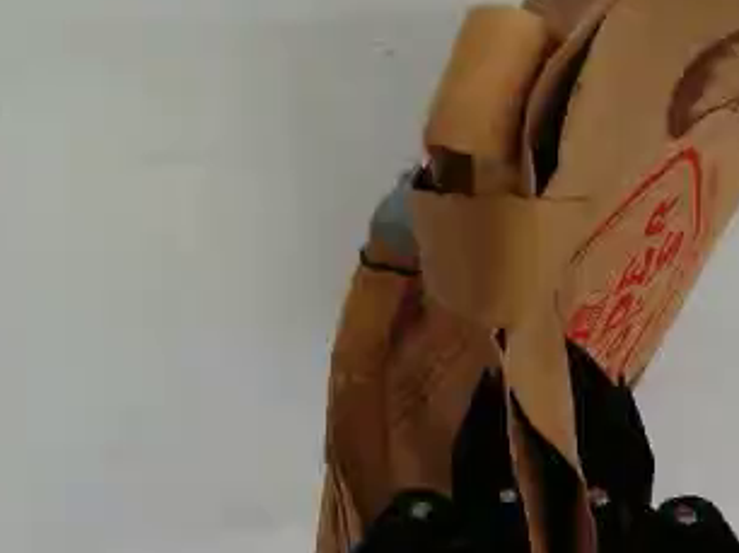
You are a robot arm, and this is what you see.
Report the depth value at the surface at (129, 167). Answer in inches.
Around 18 inches.

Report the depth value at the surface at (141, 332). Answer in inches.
Around 18 inches.

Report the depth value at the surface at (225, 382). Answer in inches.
Around 18 inches.

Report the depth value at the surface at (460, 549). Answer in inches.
Around 5 inches.

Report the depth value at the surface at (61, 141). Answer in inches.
Around 18 inches.

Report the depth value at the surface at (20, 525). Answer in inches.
Around 20 inches.

